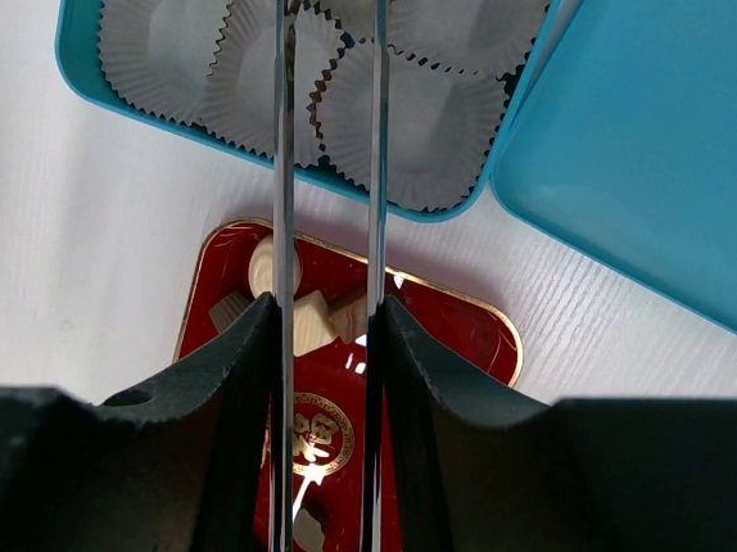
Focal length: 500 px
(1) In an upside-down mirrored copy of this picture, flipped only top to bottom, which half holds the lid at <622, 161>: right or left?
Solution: right
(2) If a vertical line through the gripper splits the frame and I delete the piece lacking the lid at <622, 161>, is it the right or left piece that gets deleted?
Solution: left
